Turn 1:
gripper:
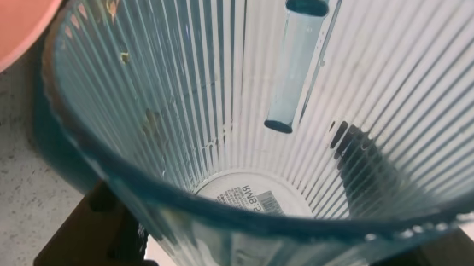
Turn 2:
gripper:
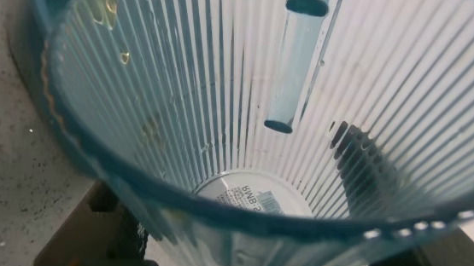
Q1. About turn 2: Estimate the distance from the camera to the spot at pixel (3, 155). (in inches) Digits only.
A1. 7.2

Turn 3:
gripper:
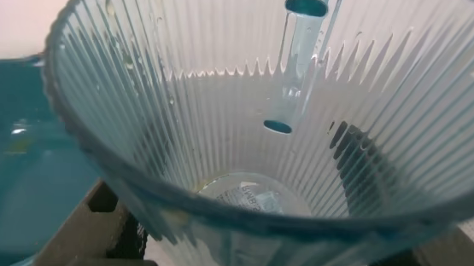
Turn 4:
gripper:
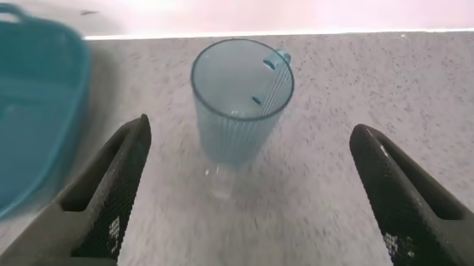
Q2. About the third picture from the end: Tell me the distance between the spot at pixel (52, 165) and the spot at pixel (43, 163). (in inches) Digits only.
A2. 0.3

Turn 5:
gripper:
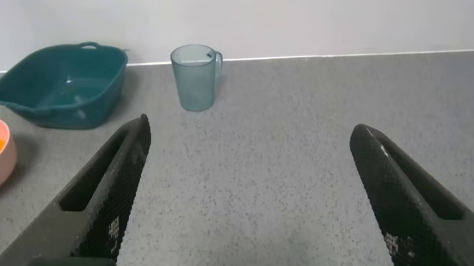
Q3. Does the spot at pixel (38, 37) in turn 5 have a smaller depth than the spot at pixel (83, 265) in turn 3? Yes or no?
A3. no

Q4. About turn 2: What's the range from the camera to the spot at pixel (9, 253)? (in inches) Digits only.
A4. 6.9

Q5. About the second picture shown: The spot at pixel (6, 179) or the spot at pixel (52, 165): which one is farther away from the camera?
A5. spot at pixel (52, 165)

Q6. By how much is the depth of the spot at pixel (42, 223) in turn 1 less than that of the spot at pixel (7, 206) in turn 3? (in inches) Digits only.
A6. 1.7

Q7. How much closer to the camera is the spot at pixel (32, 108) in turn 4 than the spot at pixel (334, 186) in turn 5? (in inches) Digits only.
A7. 5.2

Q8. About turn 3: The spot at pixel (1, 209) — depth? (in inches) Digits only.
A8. 10.3

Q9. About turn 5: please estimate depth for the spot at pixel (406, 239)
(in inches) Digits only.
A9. 3.3

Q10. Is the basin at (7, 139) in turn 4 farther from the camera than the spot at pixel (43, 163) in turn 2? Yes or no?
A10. yes

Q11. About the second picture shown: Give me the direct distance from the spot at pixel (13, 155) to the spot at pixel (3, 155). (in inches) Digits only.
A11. 0.3

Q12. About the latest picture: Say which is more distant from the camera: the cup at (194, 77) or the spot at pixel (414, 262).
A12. cup at (194, 77)

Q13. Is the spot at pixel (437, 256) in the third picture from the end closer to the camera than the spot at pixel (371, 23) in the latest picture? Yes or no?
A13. yes

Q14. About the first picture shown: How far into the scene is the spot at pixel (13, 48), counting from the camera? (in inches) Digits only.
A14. 3.3

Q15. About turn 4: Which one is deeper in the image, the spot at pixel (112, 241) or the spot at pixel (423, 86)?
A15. spot at pixel (423, 86)

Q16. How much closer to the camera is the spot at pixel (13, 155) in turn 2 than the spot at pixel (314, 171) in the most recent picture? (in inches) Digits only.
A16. 10.6

